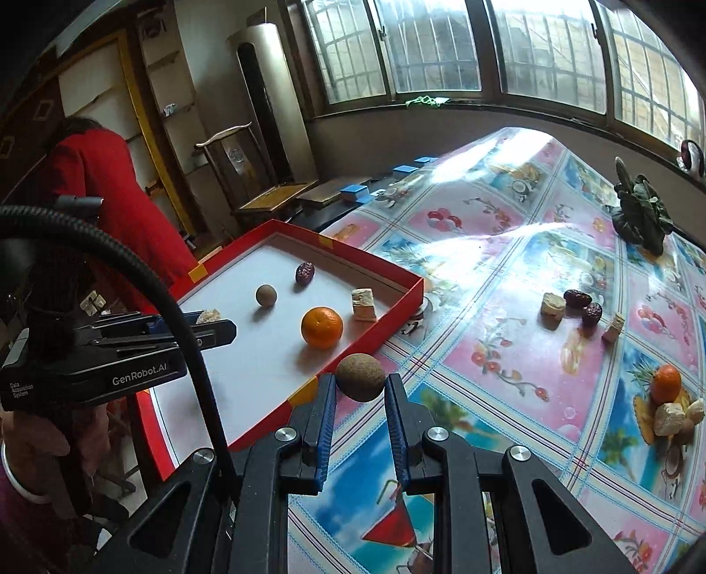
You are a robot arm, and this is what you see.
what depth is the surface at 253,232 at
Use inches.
about 14.2 in

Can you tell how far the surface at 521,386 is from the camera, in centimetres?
about 17.0 cm

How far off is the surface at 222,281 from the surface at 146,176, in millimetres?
about 1815 mm

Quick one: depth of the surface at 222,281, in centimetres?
about 33.2 cm

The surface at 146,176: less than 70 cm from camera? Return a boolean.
false

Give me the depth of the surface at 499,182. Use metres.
about 0.341 m

